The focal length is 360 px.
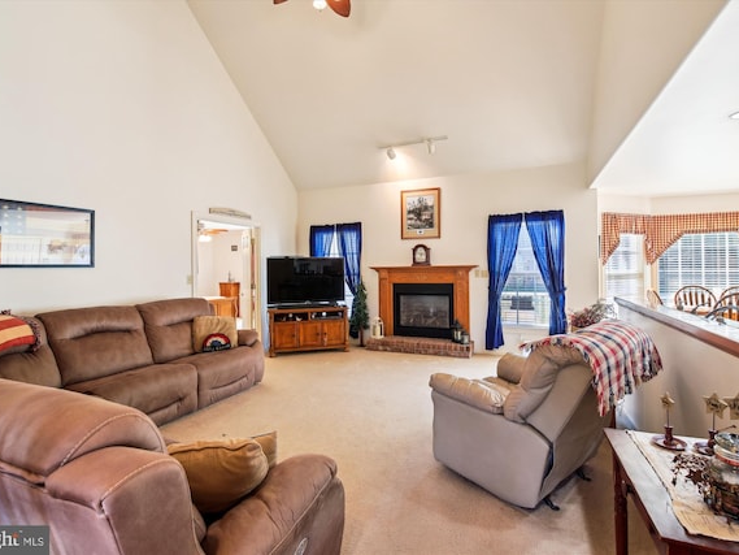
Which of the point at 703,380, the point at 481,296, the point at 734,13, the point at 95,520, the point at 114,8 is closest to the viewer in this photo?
the point at 95,520

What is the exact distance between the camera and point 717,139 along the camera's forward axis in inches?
129

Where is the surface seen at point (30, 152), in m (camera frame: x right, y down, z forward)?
(-2.93, -1.08, 3.14)

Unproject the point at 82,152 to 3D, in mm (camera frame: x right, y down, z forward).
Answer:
(-2790, -1212, 3527)

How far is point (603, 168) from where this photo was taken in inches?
163

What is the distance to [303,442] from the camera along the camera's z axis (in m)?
2.89

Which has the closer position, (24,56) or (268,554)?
(268,554)

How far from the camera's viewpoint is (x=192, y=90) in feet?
15.3

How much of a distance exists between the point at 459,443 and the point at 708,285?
6.23 m

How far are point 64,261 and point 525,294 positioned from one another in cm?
571

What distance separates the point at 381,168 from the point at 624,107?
11.9ft

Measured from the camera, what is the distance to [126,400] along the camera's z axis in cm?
288

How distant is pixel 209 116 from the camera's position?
4.93 metres

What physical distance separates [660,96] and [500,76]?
239 cm

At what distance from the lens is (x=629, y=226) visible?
5.84 meters

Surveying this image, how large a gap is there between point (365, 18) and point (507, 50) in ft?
5.51

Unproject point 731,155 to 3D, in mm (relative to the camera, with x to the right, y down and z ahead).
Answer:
(3871, -1302, 3751)

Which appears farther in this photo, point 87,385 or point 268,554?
point 87,385

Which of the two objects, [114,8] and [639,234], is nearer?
[114,8]

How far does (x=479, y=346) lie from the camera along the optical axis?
18.6 feet

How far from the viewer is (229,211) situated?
5223mm

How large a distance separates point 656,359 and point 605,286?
14.2 ft

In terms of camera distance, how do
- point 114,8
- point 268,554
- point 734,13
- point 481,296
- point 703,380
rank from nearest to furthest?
1. point 268,554
2. point 734,13
3. point 703,380
4. point 114,8
5. point 481,296
